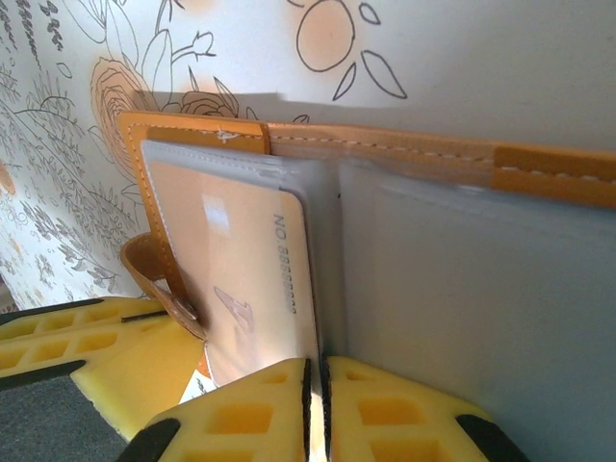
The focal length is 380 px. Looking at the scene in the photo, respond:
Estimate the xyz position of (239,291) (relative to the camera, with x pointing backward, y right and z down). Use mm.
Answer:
(-98, -19, 16)

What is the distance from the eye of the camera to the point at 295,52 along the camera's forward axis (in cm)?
7.1

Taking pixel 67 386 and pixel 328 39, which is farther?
pixel 67 386

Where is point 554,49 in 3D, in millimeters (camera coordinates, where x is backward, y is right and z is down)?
(-47, 31, -23)

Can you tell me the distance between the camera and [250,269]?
0.294 ft

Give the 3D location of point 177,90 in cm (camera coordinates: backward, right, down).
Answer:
(-9.6, -3.4, -3.6)

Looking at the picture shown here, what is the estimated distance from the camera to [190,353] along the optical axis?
123 millimetres

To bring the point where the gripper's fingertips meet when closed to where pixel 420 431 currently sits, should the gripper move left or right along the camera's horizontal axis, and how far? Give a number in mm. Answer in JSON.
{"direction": "right", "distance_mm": 16}

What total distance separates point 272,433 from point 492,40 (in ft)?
0.221

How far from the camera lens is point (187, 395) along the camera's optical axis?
0.184 m

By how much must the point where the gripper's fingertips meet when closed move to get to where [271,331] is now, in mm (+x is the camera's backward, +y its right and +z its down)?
(-2, -11, -10)

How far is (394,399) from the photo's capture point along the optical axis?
7.2cm

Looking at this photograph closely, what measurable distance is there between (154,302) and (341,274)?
0.275 feet

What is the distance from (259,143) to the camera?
0.077 m

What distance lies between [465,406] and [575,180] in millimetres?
43

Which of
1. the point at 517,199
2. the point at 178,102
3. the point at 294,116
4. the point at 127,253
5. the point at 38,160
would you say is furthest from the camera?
the point at 38,160

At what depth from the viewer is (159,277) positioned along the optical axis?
0.430ft

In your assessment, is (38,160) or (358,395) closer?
(358,395)

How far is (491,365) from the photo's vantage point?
66 mm

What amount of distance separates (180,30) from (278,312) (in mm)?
70

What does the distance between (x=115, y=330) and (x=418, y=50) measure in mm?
113

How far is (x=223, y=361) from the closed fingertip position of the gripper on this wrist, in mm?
44

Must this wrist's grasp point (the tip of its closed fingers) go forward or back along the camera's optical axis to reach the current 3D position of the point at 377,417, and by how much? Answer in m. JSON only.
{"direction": "back", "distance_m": 0.020}

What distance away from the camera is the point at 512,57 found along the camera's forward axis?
0.050 m

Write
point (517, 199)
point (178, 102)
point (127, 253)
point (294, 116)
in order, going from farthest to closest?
point (127, 253) → point (178, 102) → point (294, 116) → point (517, 199)

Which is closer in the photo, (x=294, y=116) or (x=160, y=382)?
(x=294, y=116)
